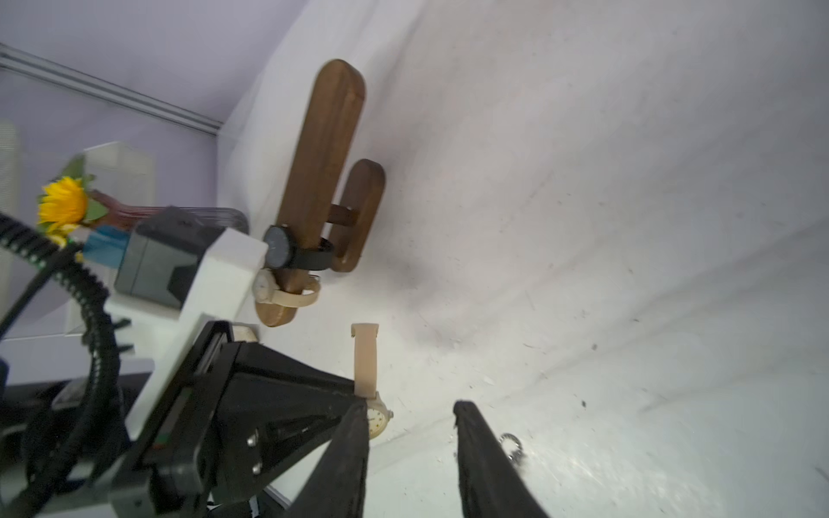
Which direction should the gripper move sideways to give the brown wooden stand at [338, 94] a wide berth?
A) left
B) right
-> B
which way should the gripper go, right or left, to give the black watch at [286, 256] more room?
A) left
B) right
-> B
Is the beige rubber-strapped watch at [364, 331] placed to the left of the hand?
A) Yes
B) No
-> A
